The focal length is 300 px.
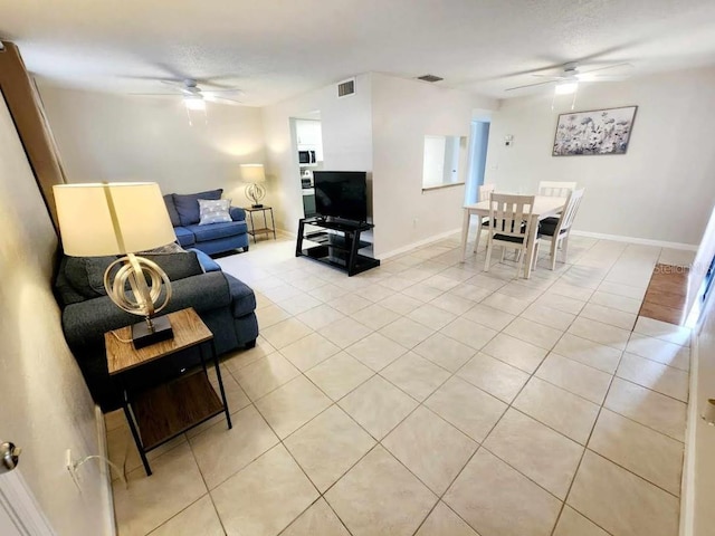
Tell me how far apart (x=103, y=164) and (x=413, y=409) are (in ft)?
16.6

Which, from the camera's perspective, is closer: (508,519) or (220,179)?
(508,519)

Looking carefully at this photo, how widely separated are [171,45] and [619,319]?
4.40 meters

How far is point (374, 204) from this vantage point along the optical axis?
12.9ft

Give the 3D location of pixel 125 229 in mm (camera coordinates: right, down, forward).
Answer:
(-930, -155, 1215)

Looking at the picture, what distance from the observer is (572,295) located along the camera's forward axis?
307 cm

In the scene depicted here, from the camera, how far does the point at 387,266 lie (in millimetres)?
4012

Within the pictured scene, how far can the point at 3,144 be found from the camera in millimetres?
1650

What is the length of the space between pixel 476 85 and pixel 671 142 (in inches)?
106

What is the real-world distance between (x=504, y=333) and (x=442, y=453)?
130 centimetres

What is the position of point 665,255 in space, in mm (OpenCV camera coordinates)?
(4128, -172, 4062)

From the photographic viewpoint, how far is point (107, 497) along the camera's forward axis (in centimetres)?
132

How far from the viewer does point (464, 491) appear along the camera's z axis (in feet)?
4.41

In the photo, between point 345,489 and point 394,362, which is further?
point 394,362

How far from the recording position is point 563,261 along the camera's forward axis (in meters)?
3.94

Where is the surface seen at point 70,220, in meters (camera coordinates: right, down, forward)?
(-1.10, -0.18, 1.17)

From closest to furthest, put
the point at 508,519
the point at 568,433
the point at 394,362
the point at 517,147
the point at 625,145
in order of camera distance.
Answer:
the point at 508,519 → the point at 568,433 → the point at 394,362 → the point at 625,145 → the point at 517,147

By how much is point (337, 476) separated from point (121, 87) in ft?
16.0

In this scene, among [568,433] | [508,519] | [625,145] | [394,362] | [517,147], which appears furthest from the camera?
[517,147]

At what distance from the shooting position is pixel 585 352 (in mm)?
2221

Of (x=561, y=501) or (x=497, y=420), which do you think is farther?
(x=497, y=420)

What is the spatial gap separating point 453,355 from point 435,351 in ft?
0.43

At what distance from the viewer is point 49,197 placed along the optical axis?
7.60 ft
